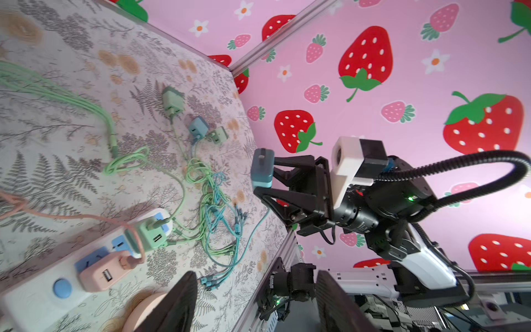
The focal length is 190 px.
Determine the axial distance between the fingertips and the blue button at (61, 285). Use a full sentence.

The fingertips would draw even with the blue button at (61, 285) after a forward move of 0.073 m.

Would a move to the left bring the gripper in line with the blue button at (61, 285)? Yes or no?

Yes.

